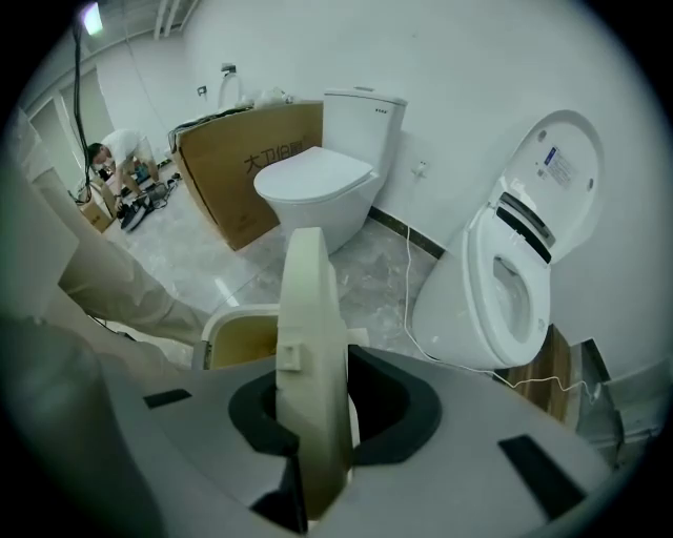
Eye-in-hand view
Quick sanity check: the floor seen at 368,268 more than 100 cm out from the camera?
Nope.
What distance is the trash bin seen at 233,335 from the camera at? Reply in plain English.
Maybe 27.9 cm.
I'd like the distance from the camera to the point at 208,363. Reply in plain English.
20.2 cm, roughly.
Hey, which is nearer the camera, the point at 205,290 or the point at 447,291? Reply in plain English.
It looks like the point at 447,291 is nearer.
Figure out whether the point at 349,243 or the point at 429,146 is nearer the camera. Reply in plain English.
That would be the point at 429,146.
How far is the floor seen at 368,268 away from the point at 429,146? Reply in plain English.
66.6 cm or so.
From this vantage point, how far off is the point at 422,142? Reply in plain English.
Maybe 55.9 cm.
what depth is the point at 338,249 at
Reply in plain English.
The depth is 86.8 cm.
